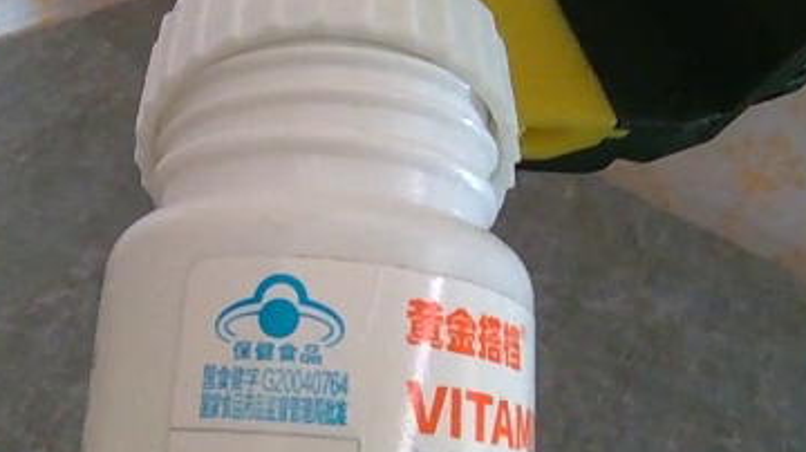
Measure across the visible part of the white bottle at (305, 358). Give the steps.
True size: about 3.8 cm
Edge pixels: (95, 357), (532, 360)
Size in pixels = sqrt((532 - 95)^2 + (360 - 357)^2) = 437 px
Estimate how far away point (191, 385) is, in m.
0.07
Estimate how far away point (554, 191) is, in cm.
61.9
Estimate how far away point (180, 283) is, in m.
0.07
